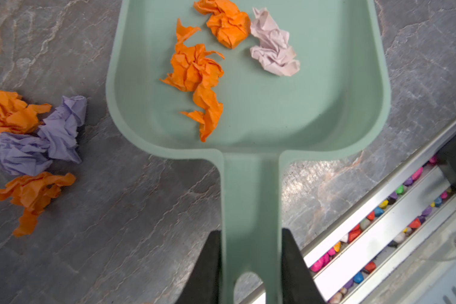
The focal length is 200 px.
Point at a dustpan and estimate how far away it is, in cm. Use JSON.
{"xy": [314, 115], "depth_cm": 12.9}
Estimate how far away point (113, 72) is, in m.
0.096
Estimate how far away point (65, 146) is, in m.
0.147
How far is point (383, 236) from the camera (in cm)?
18.1
